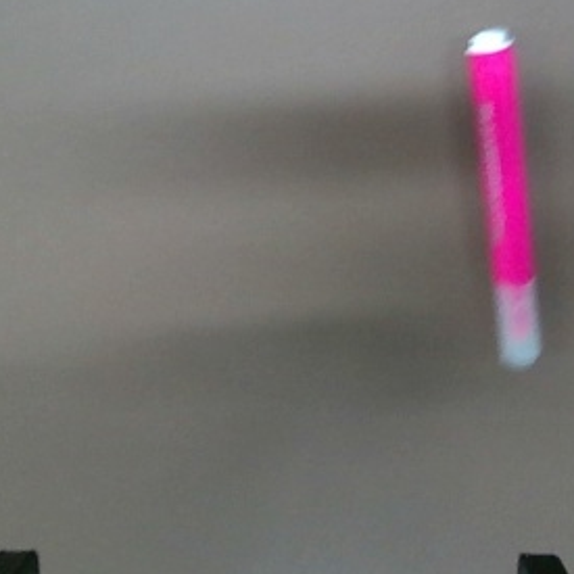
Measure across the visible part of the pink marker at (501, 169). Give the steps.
True span ~ 13.8 cm
Endpoints: (487, 30), (521, 366)
Span in pixels = sqrt((521 - 487)**2 + (366 - 30)**2) = 338 px
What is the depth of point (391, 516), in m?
0.368
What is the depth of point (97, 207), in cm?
31.3
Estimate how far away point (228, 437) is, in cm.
35.1
